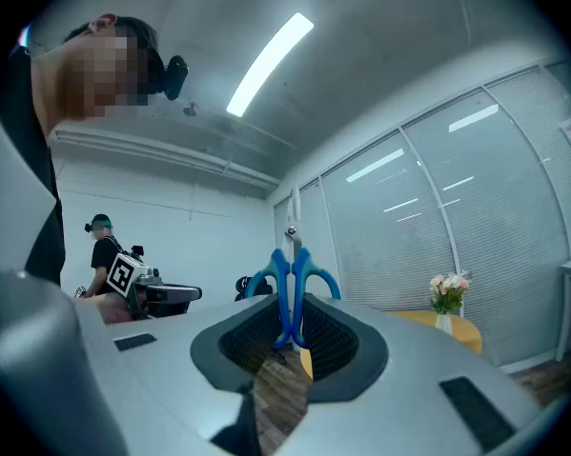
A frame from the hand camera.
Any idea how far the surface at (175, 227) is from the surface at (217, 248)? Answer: Straight line: 0.68 m.
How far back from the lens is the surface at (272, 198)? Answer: Its depth is about 2.60 m.
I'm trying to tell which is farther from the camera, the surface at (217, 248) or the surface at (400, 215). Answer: It's the surface at (217, 248).
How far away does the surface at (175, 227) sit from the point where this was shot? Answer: Estimated at 1.75 m.
